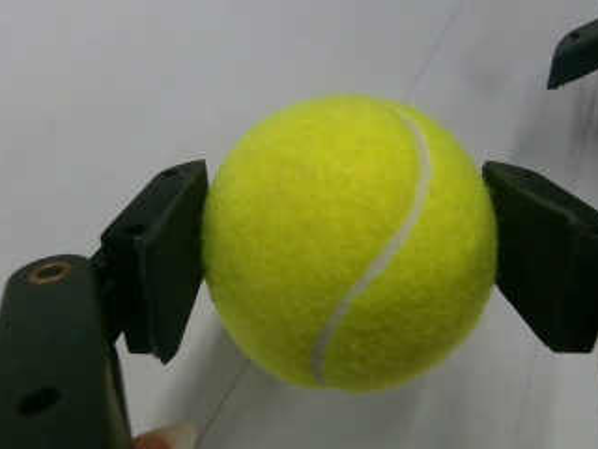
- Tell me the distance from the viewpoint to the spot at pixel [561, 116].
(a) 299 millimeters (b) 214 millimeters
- b
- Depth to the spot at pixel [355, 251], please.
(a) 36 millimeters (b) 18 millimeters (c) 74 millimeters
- c
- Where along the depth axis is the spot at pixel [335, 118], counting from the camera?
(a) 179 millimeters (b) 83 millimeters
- b
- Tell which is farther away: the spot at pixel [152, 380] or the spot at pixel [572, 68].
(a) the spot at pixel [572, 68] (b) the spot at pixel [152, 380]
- a
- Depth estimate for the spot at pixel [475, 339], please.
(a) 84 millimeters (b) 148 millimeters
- b
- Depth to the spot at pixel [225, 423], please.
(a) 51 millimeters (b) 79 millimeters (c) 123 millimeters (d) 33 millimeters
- c
